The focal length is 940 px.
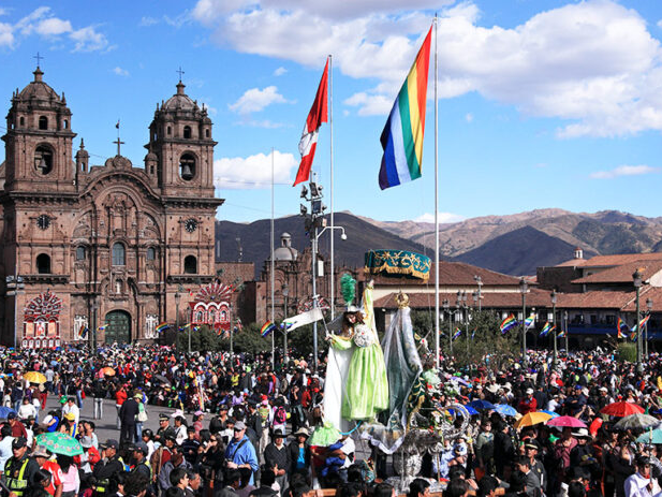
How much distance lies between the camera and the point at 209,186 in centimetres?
6931

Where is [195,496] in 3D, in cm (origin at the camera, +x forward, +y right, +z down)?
(1100, -159, 291)

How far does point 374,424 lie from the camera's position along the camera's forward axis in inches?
526

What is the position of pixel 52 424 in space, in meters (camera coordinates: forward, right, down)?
(15.25, -4.56, 2.88)

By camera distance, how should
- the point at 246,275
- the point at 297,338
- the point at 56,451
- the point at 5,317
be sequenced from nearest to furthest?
the point at 56,451, the point at 297,338, the point at 5,317, the point at 246,275

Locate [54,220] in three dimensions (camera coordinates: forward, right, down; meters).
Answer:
(64.20, -19.05, -1.92)

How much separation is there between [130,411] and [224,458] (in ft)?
24.0

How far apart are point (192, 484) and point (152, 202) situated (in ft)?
191

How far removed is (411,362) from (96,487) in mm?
4612

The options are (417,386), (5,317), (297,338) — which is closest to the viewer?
(417,386)

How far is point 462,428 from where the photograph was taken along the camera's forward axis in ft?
43.5

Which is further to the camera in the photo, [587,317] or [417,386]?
[587,317]

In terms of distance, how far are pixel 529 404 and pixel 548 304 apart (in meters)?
50.4

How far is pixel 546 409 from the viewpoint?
61.7ft

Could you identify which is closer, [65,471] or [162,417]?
[65,471]

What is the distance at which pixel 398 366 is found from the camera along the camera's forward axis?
1352cm

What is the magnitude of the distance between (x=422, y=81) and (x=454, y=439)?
801 centimetres

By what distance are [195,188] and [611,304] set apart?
3037cm

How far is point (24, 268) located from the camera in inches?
2474

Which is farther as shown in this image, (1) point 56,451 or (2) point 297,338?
(2) point 297,338

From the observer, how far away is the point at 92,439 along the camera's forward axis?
1397cm

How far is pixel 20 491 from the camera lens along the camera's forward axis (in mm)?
10833

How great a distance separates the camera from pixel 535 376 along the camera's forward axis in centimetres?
2898
